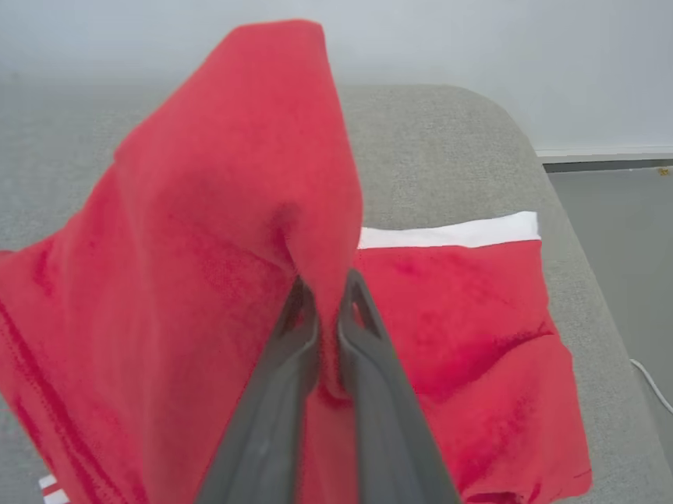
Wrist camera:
depth from camera for the spot at pixel (642, 51)
Measure in mm. No need to be exact. Leave out the unit.
492

which one closer to camera, the spot at pixel (62, 179) or the spot at pixel (499, 489)?
spot at pixel (499, 489)

Checking: how far is the spot at pixel (573, 22) from my camera right now? Measure in mm. No need to be exact. Leave out the unit.
445

Where along the depth axis is the spot at pixel (450, 161), counting from the camera? Measure in mm. No need to be exact. Leave out the unit.
311

What's the as-the-crow-flies distance from the spot at pixel (642, 51) to the spot at pixel (476, 213)? Measure in mm. No need to be exact. Leave out the unit.
429

